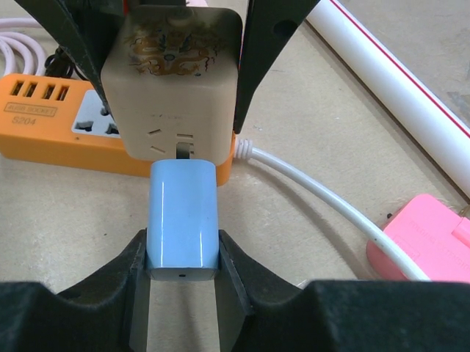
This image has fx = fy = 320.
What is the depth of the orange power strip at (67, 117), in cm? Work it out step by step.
True size: about 5.6 cm
Opposite edges: (61, 165), (72, 80)
Size in the image = sqrt((72 - 61)^2 + (165 - 80)^2) = 86 px
Distance = focal length * true size / size in the image = 320 * 5.6 / 86 = 20.8 cm
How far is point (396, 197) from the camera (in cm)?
20.0
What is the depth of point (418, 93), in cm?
20.8
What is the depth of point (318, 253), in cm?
18.3
